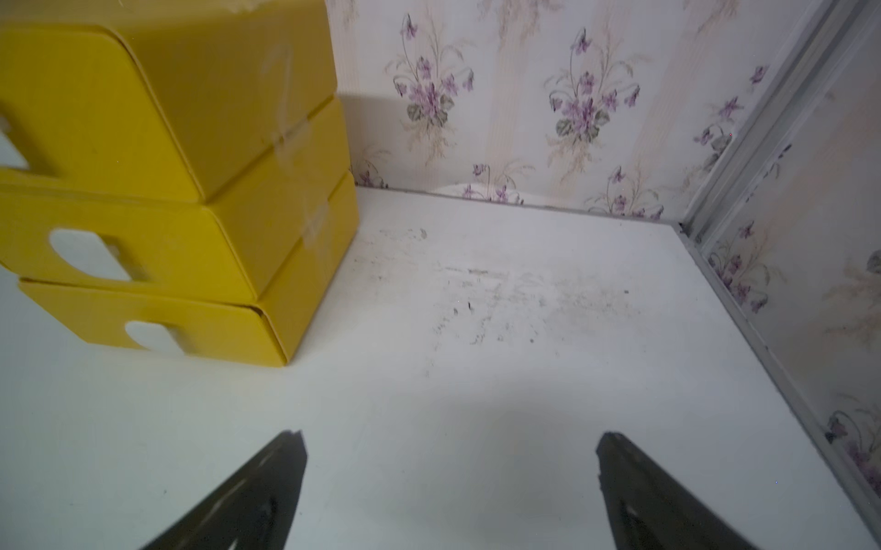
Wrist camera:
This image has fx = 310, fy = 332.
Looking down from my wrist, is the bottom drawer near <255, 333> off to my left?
yes
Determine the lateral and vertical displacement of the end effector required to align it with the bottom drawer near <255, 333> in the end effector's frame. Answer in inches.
The gripper should go 5.7 in left and 2.2 in down.
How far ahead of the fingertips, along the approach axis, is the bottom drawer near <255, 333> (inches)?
It's 5.1 in.
